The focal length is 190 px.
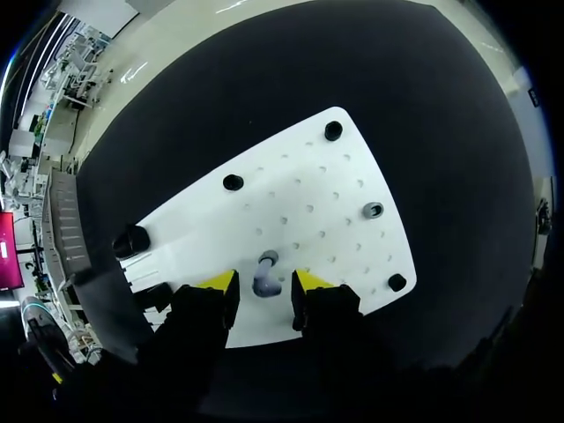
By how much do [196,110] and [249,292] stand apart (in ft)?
0.56

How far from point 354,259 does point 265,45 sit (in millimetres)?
216

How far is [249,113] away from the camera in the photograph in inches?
5.59

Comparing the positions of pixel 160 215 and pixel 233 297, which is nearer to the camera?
pixel 233 297

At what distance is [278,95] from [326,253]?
13.1cm

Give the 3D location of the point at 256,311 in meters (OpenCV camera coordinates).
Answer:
(-0.013, 0.088, 0.137)

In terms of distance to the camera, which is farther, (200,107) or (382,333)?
(200,107)

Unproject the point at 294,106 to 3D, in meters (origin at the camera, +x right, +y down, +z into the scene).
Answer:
(0.019, -0.080, 0.134)

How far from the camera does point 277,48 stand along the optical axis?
13.7 cm

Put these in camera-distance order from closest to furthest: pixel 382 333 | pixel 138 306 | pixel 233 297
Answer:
1. pixel 233 297
2. pixel 382 333
3. pixel 138 306

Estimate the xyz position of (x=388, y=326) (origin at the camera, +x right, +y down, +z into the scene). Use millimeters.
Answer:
(102, 106, 114)

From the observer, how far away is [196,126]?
0.505 feet

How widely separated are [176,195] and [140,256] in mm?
92

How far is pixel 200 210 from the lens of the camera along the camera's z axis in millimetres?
148

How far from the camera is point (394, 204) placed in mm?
115

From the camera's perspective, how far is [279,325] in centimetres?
13.3

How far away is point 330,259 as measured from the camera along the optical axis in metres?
0.12

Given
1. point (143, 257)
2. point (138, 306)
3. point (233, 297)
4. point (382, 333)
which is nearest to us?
point (233, 297)

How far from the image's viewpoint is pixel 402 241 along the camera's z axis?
11.3cm

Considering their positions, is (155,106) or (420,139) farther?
(155,106)

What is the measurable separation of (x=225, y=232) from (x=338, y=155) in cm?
10.3

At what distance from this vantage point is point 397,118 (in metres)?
0.12

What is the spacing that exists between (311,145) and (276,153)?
0.087 ft
